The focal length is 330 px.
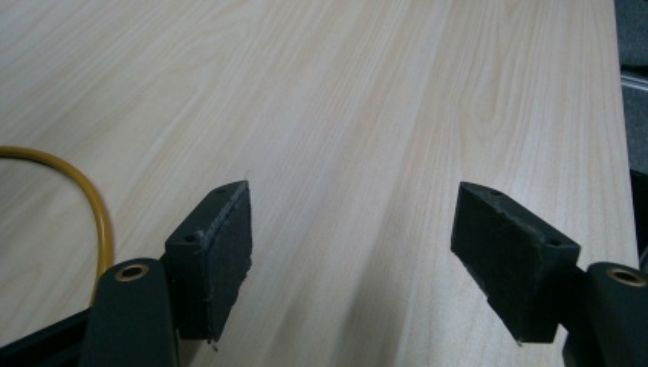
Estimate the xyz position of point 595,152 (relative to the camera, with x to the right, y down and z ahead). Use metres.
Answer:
(0.139, -0.016, 0.169)

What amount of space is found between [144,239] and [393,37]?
0.19 m

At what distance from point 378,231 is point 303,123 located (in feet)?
0.24

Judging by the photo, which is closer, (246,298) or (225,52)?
(246,298)

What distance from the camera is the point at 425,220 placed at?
0.15 metres

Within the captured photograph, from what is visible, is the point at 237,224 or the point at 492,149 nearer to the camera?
the point at 237,224

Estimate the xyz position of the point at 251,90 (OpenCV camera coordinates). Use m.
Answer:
(-0.042, -0.054, 0.193)

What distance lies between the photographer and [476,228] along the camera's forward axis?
0.296 feet

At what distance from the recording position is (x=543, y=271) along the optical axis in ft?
0.22

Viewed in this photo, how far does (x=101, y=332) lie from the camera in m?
0.05

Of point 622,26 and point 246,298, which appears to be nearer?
point 246,298

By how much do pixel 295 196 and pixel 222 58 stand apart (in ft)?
0.36

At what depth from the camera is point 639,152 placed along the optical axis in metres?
1.01

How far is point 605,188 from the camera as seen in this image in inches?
6.22

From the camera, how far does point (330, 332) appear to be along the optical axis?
5.03 inches

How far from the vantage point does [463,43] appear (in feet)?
0.70

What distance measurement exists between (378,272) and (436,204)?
0.143ft
